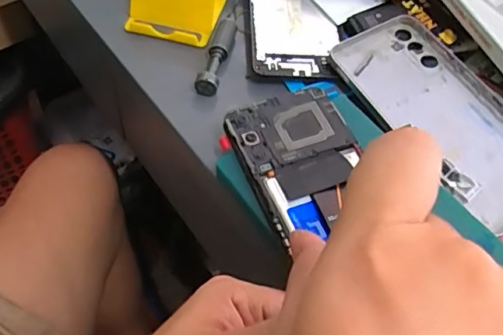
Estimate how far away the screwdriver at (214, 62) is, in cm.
38.5
